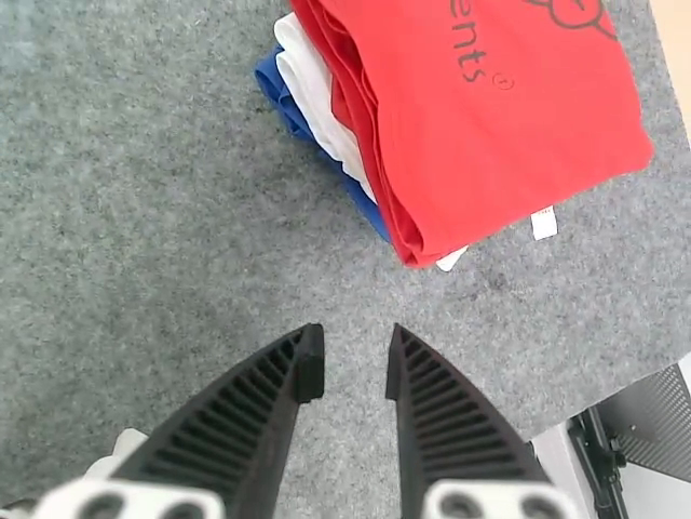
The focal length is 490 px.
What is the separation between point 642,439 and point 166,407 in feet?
3.253

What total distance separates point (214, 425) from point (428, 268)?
20.9 cm

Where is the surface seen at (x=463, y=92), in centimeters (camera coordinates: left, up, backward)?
(-5.3, 8.2, -23.9)

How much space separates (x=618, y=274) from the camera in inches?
13.17

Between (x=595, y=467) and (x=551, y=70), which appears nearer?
(x=551, y=70)

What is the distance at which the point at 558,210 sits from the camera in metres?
0.320

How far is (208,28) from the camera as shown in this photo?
0.809 feet

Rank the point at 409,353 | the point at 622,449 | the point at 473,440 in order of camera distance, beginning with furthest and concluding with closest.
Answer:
the point at 622,449 > the point at 409,353 > the point at 473,440

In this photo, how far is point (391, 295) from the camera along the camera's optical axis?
0.278 m

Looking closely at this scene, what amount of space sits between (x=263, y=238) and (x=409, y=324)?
0.317 ft

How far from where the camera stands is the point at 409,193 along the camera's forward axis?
0.677ft

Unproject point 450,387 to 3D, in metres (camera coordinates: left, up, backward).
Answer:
(-0.021, -0.028, -0.108)

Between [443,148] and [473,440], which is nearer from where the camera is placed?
[473,440]

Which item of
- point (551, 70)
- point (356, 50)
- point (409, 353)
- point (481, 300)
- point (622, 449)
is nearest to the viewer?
point (409, 353)

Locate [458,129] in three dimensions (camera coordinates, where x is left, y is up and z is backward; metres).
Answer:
(-0.048, 0.061, -0.229)

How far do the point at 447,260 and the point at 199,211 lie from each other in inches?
5.05

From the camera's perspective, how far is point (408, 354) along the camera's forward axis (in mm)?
125

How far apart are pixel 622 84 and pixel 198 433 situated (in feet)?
0.870

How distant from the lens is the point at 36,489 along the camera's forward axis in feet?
0.683

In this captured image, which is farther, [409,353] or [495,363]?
[495,363]

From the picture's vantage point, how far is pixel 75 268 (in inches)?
8.79

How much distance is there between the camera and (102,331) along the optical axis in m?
0.224

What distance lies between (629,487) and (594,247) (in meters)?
0.882
